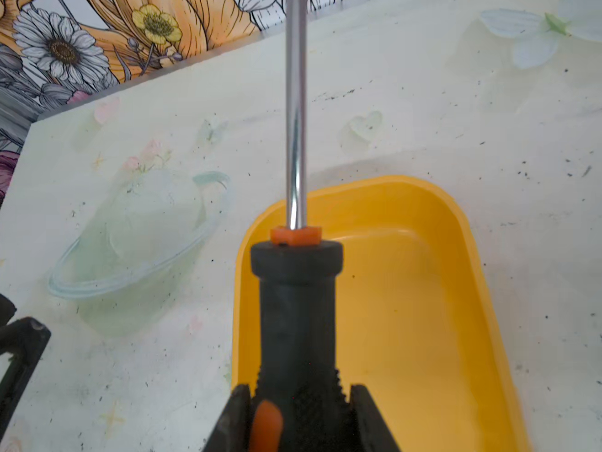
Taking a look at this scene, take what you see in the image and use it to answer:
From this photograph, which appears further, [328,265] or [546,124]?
[546,124]

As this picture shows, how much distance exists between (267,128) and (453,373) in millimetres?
286

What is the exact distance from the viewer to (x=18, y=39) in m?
0.47

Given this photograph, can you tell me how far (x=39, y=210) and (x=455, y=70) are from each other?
1.859ft

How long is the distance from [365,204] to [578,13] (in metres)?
0.27

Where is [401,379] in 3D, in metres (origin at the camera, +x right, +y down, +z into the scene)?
(0.075, 0.107, 0.231)

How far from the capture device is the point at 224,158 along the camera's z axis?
14.23 inches

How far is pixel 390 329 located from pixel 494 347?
0.09 m

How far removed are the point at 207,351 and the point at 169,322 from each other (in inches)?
2.17

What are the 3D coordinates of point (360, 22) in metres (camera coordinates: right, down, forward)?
(0.071, -0.225, 0.360)

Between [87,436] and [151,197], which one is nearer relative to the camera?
[87,436]

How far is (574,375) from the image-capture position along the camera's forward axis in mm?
200

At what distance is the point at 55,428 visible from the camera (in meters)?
0.32

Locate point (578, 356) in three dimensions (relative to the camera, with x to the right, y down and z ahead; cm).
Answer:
(18.3, 8.0, 20.2)

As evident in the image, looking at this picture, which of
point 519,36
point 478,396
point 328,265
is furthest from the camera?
point 519,36

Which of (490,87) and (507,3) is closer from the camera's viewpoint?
(490,87)

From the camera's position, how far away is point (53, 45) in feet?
1.58

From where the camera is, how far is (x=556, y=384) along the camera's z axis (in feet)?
0.66

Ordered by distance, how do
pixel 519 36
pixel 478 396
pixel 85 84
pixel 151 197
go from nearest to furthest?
pixel 478 396, pixel 519 36, pixel 151 197, pixel 85 84

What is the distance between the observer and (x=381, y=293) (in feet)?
0.84

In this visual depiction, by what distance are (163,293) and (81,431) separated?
0.14m

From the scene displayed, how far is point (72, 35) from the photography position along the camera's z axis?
1.538ft

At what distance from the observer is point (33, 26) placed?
0.45m
